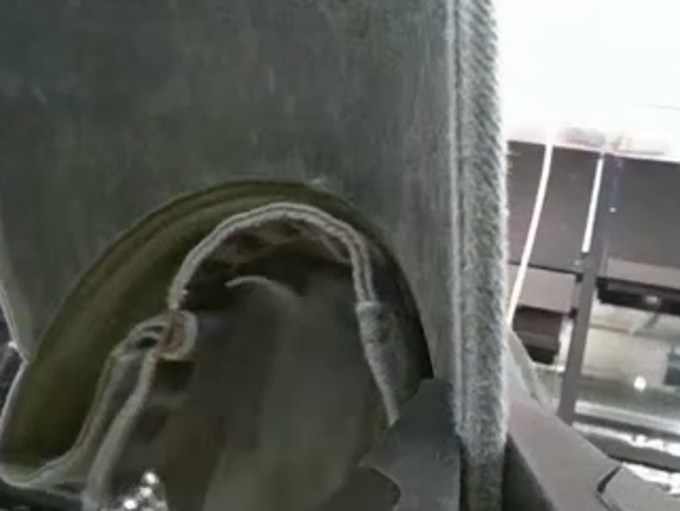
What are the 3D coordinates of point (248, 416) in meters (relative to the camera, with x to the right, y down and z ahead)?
(-0.020, 0.037, 0.156)

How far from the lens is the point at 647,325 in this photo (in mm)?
3064

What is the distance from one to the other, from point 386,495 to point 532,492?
0.054 feet

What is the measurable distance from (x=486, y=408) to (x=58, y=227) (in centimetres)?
13.6

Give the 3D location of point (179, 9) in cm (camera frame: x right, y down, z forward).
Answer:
(-3.7, -5.7, 16.7)

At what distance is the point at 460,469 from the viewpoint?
0.249 ft

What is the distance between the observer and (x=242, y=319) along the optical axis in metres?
0.16

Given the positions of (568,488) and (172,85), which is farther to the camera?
(172,85)

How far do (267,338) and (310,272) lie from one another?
1.8cm

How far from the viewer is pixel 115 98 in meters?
0.17

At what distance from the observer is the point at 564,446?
0.255 feet

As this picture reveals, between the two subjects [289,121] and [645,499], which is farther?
[289,121]

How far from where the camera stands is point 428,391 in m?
0.10

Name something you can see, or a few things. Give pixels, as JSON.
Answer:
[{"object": "cap", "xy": [234, 225]}]

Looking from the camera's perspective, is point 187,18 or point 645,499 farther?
point 187,18

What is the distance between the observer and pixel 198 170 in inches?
6.93

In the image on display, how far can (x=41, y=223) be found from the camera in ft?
0.59
